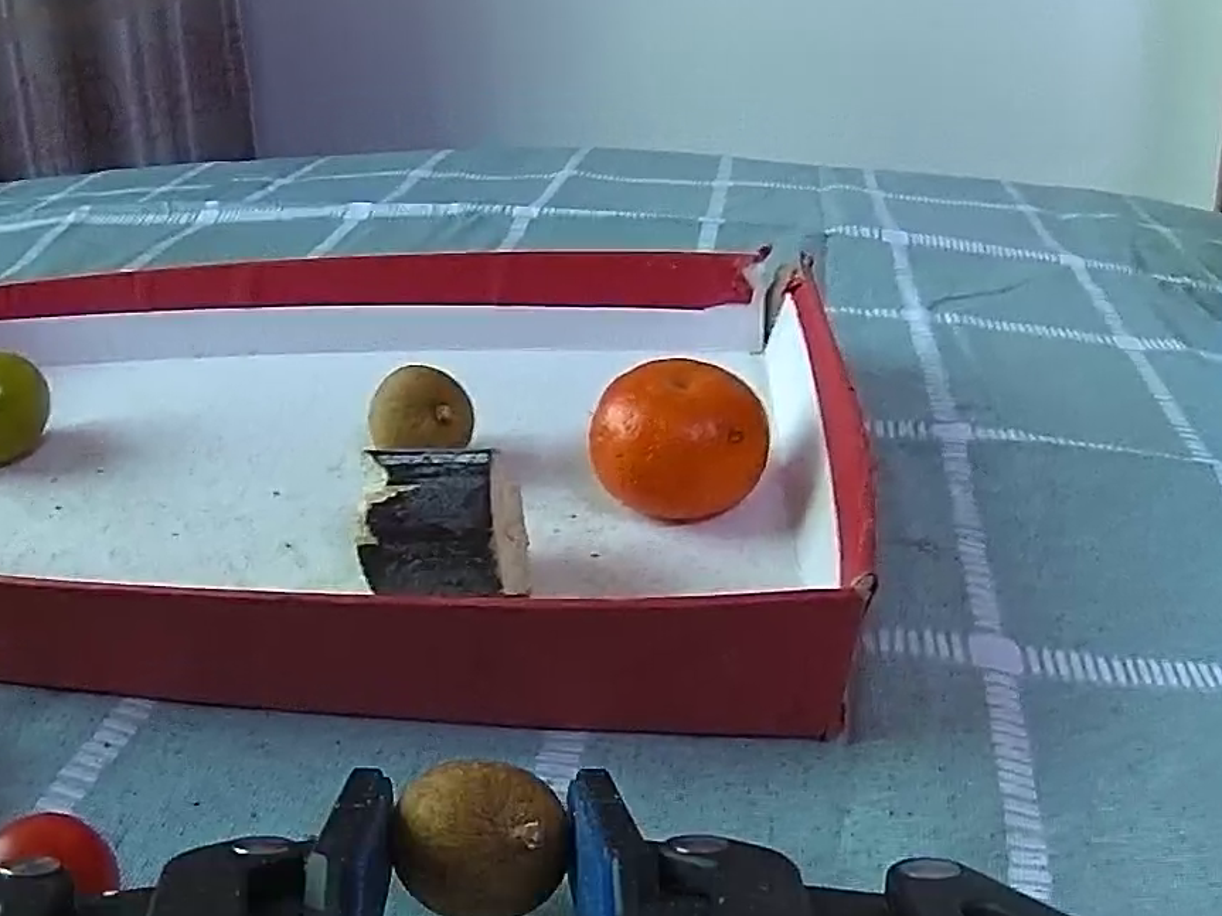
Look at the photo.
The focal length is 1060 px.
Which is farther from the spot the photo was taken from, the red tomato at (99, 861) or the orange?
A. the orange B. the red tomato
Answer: A. the orange
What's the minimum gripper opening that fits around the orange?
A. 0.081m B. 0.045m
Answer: B. 0.045m
